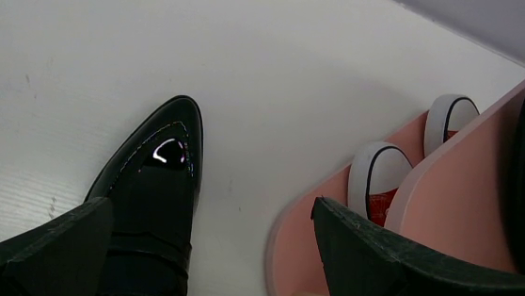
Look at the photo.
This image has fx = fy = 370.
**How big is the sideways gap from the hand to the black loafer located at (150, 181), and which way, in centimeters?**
Maybe 5.7 centimeters to the left.

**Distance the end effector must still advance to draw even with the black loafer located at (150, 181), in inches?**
Approx. 4.0 inches.

